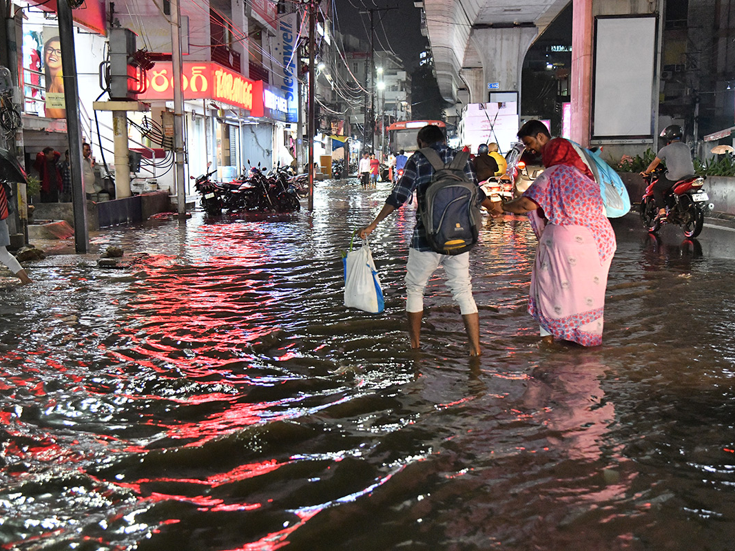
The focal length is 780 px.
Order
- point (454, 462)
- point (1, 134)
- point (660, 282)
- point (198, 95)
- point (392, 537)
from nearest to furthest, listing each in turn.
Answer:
point (392, 537) → point (454, 462) → point (660, 282) → point (1, 134) → point (198, 95)

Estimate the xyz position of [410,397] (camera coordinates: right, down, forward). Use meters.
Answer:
(0.25, 0.73, 4.64)

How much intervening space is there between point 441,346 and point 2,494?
338 centimetres

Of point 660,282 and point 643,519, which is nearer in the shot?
point 643,519

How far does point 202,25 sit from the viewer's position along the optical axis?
100ft

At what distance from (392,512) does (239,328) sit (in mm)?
3732

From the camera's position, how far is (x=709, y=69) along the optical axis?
50.9m

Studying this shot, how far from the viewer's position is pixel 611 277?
9.07 m

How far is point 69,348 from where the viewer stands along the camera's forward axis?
5.95 meters

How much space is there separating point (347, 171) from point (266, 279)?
61.8 meters

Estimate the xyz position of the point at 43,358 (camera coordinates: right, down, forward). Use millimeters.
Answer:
(-2366, 605, 5630)

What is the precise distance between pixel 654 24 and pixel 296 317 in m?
17.9

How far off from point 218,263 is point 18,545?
8136 mm

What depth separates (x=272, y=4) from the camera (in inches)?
1813

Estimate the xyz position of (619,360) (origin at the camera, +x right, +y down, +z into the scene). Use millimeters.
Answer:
(1752, 591, 5425)

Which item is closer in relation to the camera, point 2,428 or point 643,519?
point 643,519

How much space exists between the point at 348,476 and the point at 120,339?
10.9 ft

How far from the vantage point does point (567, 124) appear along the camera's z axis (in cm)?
4574

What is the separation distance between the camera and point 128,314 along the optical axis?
725 centimetres

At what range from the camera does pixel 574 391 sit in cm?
473

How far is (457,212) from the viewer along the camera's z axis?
519cm

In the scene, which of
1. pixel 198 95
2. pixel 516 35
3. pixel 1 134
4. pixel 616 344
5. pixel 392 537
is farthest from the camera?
pixel 516 35
